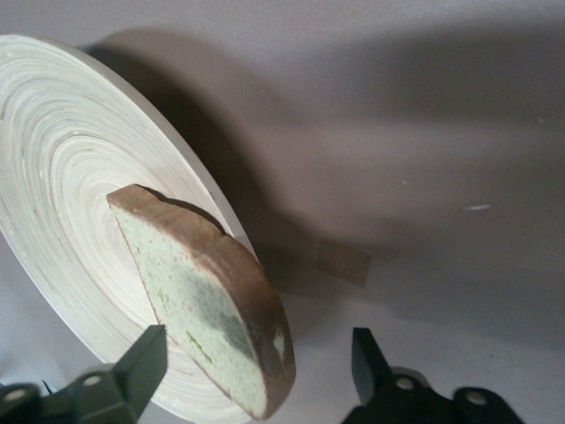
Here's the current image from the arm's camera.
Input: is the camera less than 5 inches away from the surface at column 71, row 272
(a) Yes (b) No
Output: (b)
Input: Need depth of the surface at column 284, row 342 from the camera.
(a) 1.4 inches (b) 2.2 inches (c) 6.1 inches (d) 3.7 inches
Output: (c)
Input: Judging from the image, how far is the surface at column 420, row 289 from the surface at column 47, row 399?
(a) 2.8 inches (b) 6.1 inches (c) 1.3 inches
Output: (b)
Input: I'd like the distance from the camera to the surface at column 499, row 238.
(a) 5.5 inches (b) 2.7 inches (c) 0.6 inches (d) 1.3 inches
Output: (a)
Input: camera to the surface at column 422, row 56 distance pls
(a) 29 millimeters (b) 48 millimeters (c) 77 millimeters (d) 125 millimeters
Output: (d)
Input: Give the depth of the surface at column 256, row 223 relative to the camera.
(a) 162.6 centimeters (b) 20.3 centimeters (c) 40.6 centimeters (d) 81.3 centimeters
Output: (b)
